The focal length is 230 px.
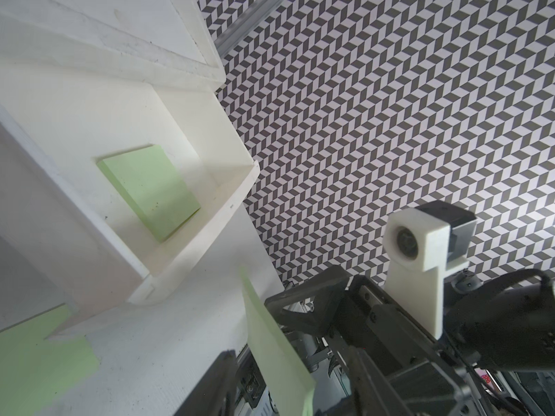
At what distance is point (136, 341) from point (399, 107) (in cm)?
75.2

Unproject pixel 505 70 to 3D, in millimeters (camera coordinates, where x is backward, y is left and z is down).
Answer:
(-560, -539, -306)

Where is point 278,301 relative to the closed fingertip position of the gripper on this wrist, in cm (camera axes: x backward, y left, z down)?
(-10.6, 0.1, 2.1)

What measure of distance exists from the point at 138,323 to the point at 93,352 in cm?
6.1

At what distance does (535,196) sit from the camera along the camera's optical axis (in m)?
0.565

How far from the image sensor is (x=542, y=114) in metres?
0.546

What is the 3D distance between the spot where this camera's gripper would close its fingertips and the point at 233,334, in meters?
0.446

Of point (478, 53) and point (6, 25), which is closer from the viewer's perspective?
point (6, 25)

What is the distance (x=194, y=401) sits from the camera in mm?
62

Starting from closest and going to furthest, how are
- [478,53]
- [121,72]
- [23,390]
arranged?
[121,72] → [23,390] → [478,53]

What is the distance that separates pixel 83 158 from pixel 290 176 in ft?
1.976

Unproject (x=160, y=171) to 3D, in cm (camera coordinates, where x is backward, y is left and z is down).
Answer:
(-25.2, 12.4, -3.5)

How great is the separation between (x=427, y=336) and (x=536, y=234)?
0.691m

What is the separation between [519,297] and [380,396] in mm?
173

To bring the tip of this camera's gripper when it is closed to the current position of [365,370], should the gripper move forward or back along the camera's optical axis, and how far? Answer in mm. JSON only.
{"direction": "back", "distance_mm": 19}

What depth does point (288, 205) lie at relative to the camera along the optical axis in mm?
771

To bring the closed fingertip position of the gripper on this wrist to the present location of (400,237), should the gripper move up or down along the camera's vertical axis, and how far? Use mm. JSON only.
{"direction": "up", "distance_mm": 37}

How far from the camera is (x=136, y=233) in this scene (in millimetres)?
206

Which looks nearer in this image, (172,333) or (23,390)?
(23,390)

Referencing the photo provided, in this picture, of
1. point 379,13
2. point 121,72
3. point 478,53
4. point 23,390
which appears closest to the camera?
point 121,72

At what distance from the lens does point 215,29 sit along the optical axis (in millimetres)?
704

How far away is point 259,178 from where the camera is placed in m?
0.788

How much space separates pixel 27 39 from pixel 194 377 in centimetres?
41.4

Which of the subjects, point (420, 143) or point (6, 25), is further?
point (420, 143)

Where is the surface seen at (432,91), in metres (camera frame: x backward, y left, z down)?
(-0.611, -0.400, -0.282)

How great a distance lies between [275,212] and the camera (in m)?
0.787

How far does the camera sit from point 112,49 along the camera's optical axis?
15.1cm
